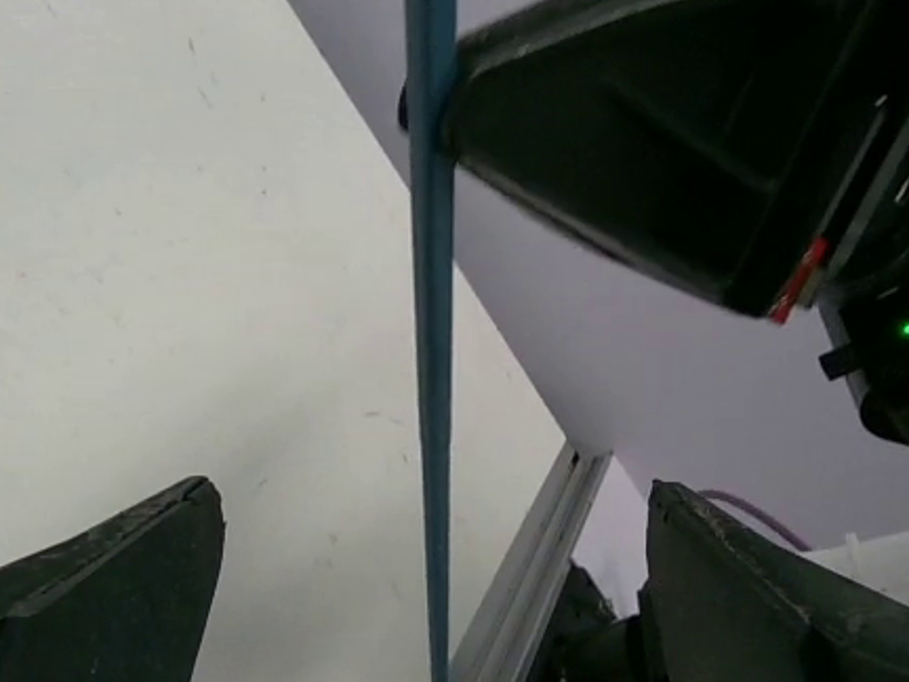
Q: Work out how far the gripper fingertips are from the thin blue stick near [436, 196].
A: 0.05 m
